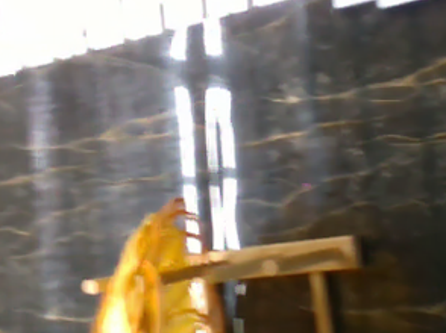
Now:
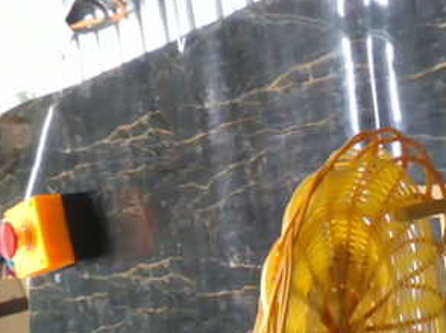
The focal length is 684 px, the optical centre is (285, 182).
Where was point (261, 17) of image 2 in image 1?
[98, 66]
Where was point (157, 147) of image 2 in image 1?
out of view
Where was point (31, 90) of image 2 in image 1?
out of view
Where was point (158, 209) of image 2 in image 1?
out of view
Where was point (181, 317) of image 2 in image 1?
out of view
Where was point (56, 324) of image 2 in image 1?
out of view
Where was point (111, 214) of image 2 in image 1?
out of view
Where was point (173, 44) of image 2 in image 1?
out of view
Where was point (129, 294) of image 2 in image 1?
out of view
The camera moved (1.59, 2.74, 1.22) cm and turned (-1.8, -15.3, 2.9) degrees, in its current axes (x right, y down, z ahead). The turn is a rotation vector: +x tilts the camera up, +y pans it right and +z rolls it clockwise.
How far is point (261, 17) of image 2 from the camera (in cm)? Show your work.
Same point in image 1: (98, 66)
Lens distortion: small
With the camera's turn undone = (98, 66) rotated by (1.8, 15.3, -2.9) degrees = (279, 53)
Parallax in y = 53 - 17 = 36 px
Pixels from centre = 53 - 182 = -129 px
Depth = (focal length · move down - pixels from centre · move ahead) / parallax = (684 · 2.74 - (-129) · 1.22) / 36 = (1874.16 - (-157.38)) / 36 = 2031.54 / 36 = 56.4 cm
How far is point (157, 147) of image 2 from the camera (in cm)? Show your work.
Same point in image 1: out of view, so can't triangulate
Estimated depth ≈ 67.6 cm
